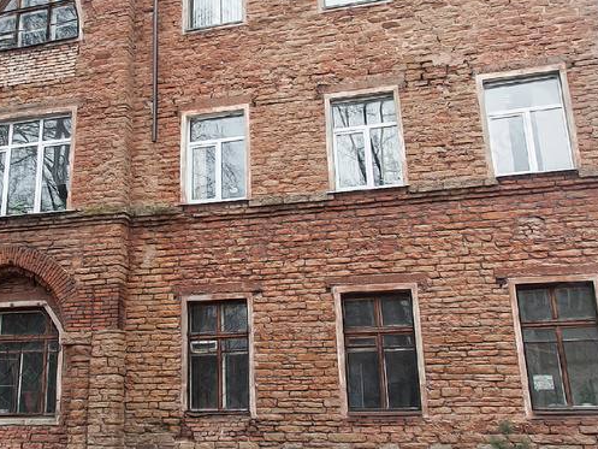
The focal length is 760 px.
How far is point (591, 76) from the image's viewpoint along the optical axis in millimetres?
11753

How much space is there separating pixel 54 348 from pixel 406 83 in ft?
22.8

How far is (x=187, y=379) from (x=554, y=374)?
5112 mm

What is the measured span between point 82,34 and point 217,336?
5.80 meters

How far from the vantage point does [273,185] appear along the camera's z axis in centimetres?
1212

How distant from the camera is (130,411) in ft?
37.8

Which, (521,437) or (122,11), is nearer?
(521,437)

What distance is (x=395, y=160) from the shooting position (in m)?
12.1

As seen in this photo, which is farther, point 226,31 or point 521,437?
point 226,31

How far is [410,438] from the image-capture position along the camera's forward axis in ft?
35.9

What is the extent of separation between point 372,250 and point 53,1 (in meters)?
7.38

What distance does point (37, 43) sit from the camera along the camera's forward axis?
13.1 metres

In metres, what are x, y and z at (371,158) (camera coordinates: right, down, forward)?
(1.11, -1.05, 12.16)

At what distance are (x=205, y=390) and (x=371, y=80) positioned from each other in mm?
5488

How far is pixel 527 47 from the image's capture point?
12.0 metres

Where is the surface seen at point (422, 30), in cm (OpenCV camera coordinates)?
(196, -311, 1237)

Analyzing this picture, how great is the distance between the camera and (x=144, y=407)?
11.5 meters

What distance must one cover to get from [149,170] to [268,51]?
9.33 feet

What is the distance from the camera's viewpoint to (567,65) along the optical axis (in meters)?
11.8

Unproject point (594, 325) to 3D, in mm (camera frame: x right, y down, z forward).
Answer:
(3917, 1323, 11096)
